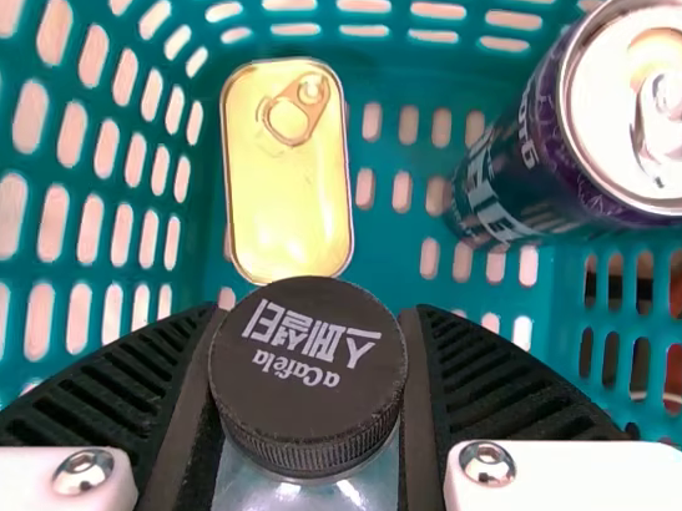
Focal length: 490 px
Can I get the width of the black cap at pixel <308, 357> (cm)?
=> Somewhere near 3.7 cm.
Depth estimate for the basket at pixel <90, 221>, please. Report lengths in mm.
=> Estimated at 182 mm.
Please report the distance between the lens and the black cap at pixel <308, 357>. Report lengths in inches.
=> Depth: 3.8 in.
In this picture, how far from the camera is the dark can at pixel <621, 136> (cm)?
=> Roughly 11.4 cm.
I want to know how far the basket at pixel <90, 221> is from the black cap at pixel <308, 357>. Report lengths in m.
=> About 0.129 m, straight-line.
